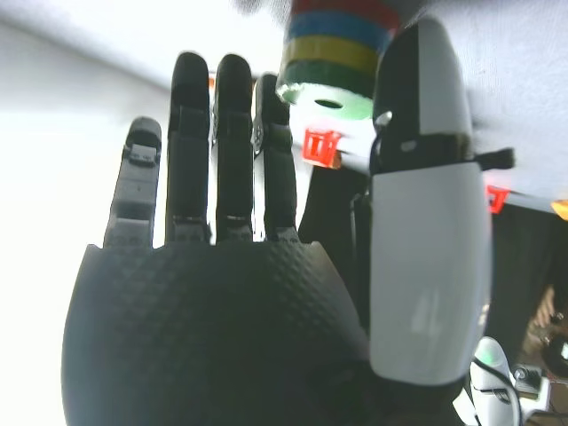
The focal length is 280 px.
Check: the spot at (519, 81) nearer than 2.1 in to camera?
nope
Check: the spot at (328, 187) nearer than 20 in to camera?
nope
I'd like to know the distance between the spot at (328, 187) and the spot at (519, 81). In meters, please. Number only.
0.550
